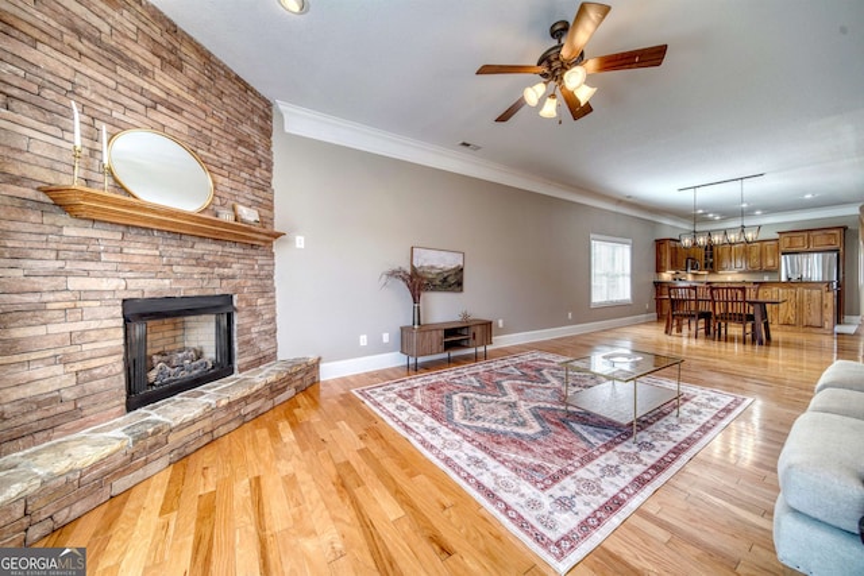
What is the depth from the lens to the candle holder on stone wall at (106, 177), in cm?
185.9
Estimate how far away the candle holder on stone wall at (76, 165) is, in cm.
169.4
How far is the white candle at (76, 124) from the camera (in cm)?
171.0
